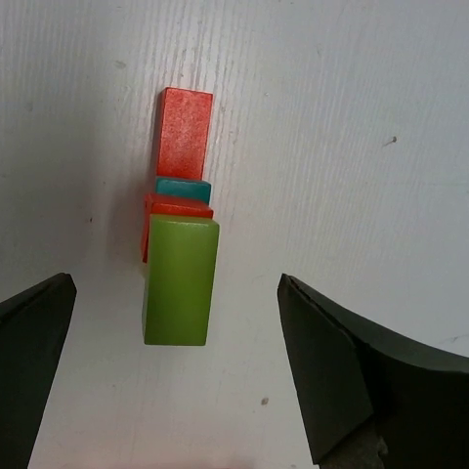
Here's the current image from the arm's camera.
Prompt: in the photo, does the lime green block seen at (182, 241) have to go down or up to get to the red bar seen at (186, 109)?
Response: Up.

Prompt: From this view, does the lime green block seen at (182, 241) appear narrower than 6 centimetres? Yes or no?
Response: Yes.

